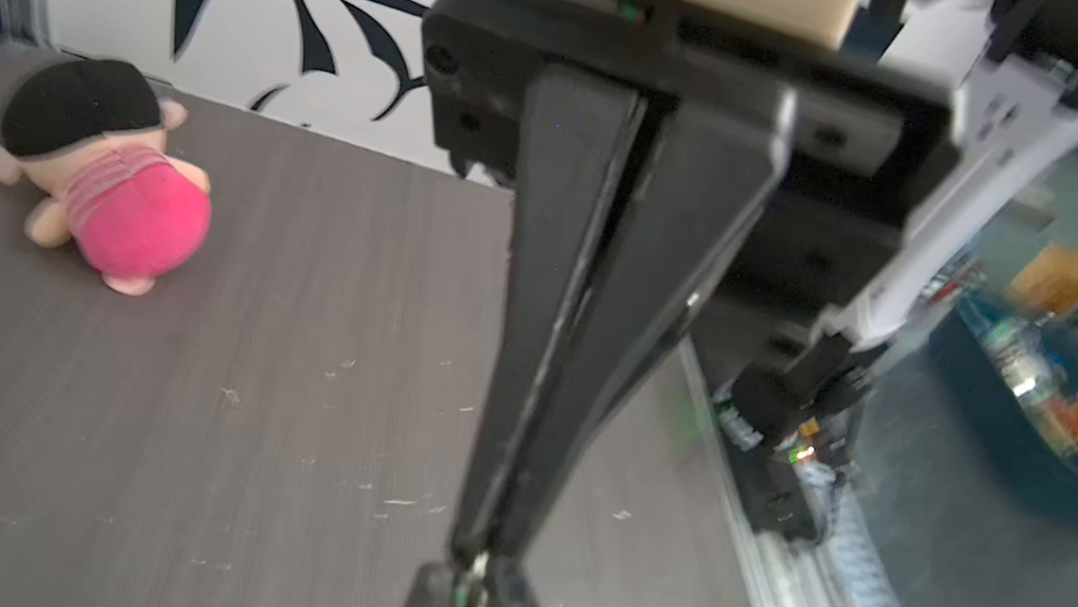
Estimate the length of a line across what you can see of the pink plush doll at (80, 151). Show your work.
True span ~ 17.4 cm
Opposite edges: (12, 96), (198, 247)
Span in pixels = sqrt((198 - 12)**2 + (247 - 96)**2) = 240 px
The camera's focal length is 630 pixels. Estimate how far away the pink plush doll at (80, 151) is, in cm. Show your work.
Depth = focal length * true span / span in pixels = 630 * 17.4 / 240 = 45.7 cm
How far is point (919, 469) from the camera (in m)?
0.62
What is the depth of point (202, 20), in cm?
69.6
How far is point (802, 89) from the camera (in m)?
0.12
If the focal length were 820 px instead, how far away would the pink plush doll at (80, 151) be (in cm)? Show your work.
Depth = focal length * true span / span in pixels = 820 * 17.4 / 240 = 59.4 cm
